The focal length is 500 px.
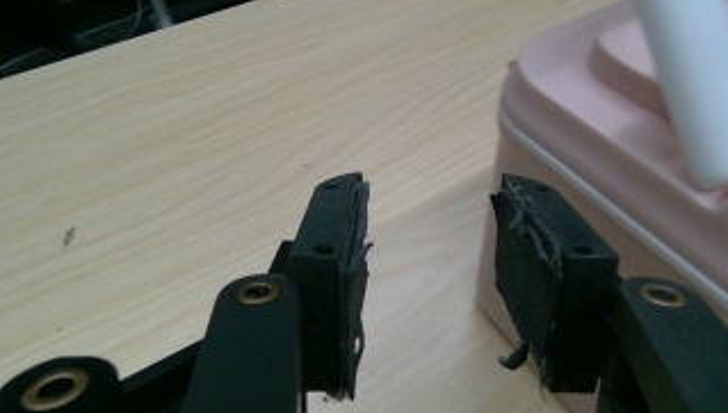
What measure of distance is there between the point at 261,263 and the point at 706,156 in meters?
0.228

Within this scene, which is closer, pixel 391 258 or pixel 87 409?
pixel 87 409

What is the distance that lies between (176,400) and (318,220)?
1.37 inches

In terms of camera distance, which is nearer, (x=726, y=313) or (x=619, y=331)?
(x=619, y=331)

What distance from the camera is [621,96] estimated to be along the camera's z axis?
14.8cm

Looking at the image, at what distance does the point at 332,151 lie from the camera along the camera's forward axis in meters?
0.347

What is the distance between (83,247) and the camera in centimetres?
30.5

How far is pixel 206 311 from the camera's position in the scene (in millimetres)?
271

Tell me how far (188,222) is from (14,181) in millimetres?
138

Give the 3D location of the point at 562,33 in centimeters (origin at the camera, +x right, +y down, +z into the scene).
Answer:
(7.2, -6.3, 17.4)

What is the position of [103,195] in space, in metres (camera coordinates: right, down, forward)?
(-0.171, -0.008, 0.333)

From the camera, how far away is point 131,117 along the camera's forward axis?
387 millimetres

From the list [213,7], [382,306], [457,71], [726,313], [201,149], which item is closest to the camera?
[726,313]

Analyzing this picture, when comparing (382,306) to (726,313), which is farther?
(382,306)

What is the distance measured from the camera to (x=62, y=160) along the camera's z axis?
35.9 centimetres

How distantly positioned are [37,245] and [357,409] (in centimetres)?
22.1

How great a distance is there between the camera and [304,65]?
0.418 m

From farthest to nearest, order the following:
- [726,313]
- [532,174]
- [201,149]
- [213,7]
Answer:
1. [213,7]
2. [201,149]
3. [532,174]
4. [726,313]

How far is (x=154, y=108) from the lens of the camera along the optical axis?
39.2cm

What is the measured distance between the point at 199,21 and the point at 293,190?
259 mm

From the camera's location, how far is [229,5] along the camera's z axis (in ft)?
5.792

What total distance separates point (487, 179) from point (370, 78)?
0.140 m

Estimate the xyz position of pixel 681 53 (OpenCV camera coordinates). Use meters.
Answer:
(0.074, -0.036, 0.110)
